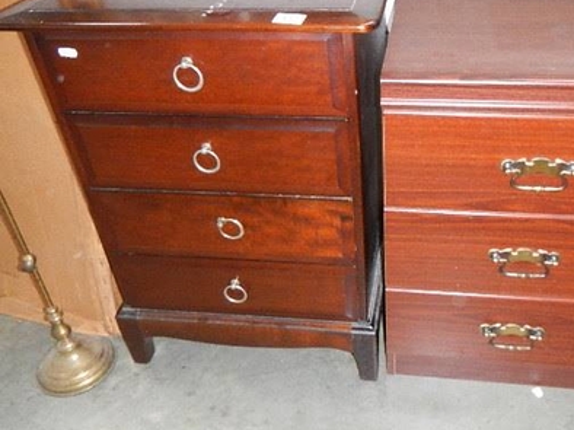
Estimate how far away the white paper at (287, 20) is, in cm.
98.2
